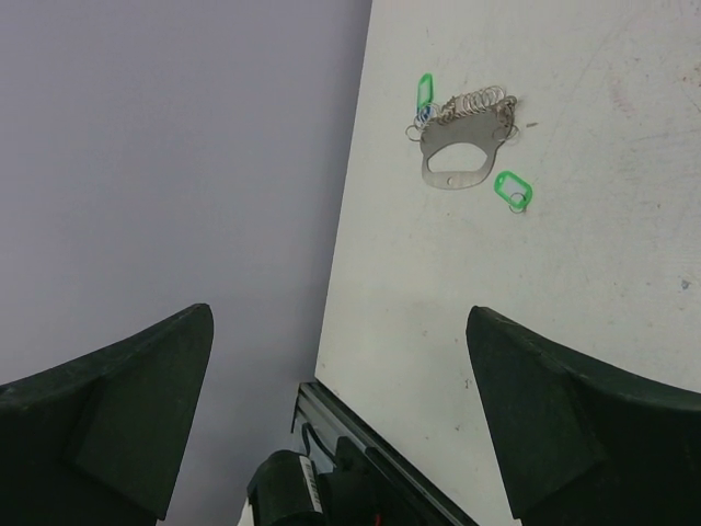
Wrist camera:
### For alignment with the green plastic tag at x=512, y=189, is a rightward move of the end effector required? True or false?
True

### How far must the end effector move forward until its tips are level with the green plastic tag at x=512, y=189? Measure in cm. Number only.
21.6

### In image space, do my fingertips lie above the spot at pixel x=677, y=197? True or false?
False

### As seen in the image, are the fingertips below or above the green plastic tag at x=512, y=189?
Below

